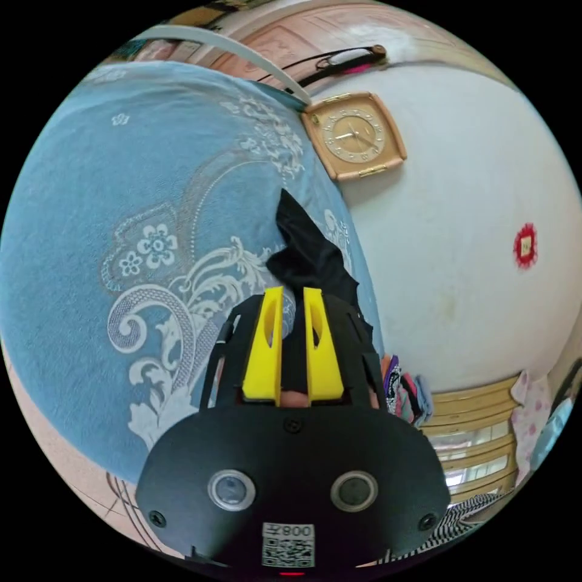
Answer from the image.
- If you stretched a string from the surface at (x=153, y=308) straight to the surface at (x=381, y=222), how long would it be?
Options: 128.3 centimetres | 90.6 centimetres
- 128.3 centimetres
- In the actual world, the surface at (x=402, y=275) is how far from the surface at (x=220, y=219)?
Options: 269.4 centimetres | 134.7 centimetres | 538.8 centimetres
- 134.7 centimetres
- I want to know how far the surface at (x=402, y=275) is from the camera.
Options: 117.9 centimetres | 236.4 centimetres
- 117.9 centimetres
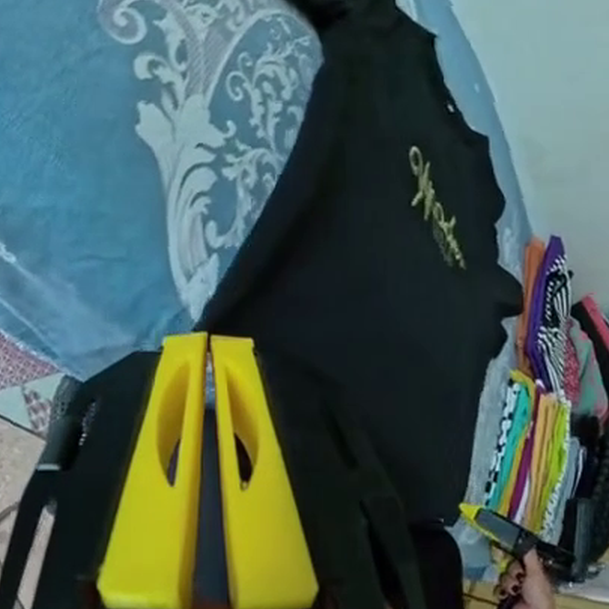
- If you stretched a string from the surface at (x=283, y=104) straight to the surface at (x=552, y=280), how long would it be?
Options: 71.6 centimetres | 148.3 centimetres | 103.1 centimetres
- 148.3 centimetres
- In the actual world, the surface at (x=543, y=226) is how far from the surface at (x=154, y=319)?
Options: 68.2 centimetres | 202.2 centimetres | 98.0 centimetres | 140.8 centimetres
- 202.2 centimetres
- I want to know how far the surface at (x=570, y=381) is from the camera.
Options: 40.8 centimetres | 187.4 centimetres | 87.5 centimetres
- 187.4 centimetres
